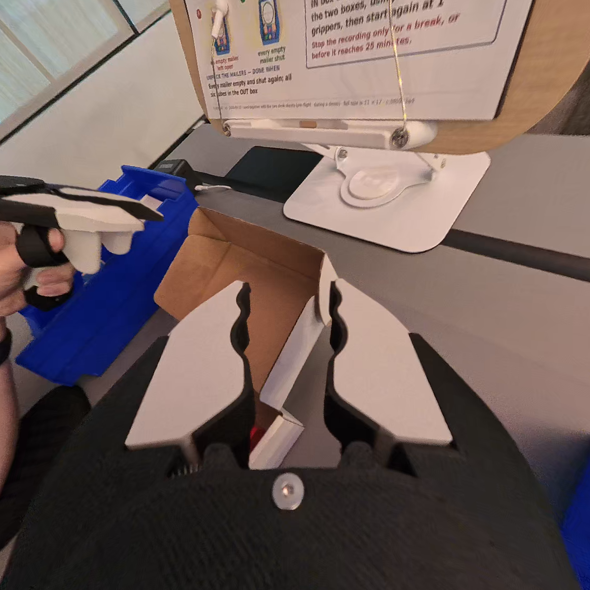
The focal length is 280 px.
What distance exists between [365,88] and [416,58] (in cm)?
3.5

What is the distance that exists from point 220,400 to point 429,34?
21.5 centimetres

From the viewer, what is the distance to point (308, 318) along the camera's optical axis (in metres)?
0.180

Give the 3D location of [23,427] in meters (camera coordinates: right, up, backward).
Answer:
(-0.347, -0.170, -0.345)

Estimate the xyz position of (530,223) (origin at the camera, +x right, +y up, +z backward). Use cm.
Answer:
(22.5, 6.8, -26.7)

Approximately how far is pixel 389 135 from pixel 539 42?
2.98 inches

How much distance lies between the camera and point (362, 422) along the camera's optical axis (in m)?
0.066

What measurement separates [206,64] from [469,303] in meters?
0.342

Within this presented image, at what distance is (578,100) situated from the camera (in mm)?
1235

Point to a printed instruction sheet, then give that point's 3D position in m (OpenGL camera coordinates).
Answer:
[347,42], at (0.035, 0.168, -0.187)

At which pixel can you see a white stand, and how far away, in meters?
(386, 198), 0.340 meters

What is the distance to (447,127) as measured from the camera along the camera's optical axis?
0.178 m

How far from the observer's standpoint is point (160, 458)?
0.190 ft

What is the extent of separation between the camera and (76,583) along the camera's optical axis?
39 millimetres

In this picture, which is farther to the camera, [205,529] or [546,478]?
[546,478]

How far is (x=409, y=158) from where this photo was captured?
1.204 ft

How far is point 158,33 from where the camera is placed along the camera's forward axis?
235.8 centimetres

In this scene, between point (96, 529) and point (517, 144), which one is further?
point (517, 144)

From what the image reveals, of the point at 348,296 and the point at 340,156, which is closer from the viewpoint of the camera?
the point at 348,296
